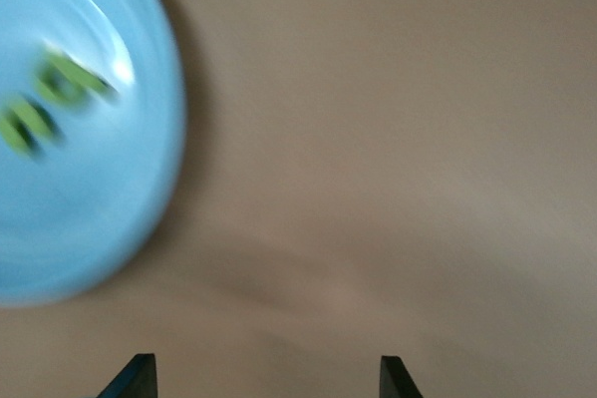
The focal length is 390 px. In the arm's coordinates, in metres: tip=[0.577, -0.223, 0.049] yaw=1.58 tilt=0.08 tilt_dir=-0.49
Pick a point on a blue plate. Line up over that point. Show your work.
Blue plate: pixel (62, 214)
Going straight down, the gripper lands at: (277, 327)
Offset right in the image ≈ -0.110 m
Offset up in the image ≈ 0.067 m
Image right, in the arm's axes = (cos(yaw), sin(yaw)) = (cos(1.58), sin(1.58)) = (-0.009, 1.000)
Image up, in the arm's axes = (-sin(yaw), cos(yaw)) = (-1.000, -0.009)
Move = offset right · image right + offset up · image up = -0.110 · (-0.009, 1.000) + 0.067 · (-1.000, -0.009) = (-0.066, -0.111) m
New position = tip + move = (0.577, -0.223) + (-0.066, -0.111) = (0.511, -0.334) m
Distance to move = √((-0.066)² + (-0.111)²) = 0.129 m
Lined up already (within 0.02 m)? 0.129 ≥ 0.02, so no
